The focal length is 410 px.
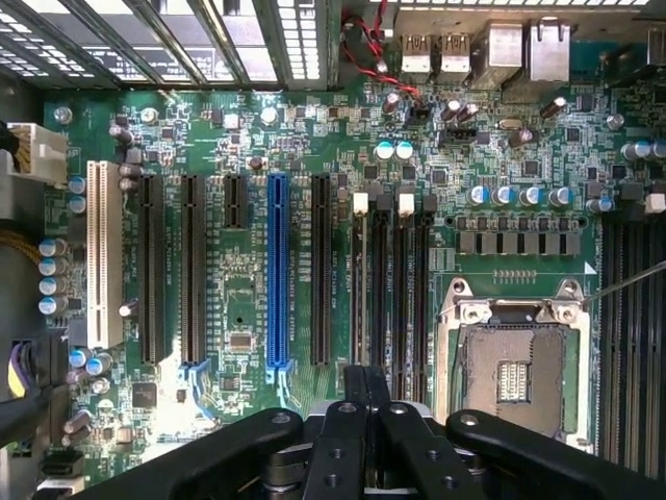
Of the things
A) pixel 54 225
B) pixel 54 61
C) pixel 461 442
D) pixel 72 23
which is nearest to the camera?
pixel 461 442

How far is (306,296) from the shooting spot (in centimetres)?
20.1

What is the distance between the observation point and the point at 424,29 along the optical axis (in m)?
0.177

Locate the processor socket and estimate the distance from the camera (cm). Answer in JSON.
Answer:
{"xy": [515, 371], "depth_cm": 20.1}

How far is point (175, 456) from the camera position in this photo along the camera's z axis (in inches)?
3.26

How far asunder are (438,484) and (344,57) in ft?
0.577

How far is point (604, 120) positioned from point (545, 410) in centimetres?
14.7

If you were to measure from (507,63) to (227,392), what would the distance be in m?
0.198

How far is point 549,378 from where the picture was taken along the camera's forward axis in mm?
201

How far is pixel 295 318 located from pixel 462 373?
3.41 inches

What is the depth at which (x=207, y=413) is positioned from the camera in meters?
0.187

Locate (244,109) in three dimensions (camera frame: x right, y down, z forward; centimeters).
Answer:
(-4.3, -7.1, 19.9)

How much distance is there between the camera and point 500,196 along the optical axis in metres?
0.192

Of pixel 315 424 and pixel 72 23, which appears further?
pixel 72 23

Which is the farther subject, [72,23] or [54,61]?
[54,61]

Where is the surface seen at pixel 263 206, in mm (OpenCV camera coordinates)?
(-33, -23, 200)

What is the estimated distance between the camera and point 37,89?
0.195 m

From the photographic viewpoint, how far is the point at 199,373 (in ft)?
0.631
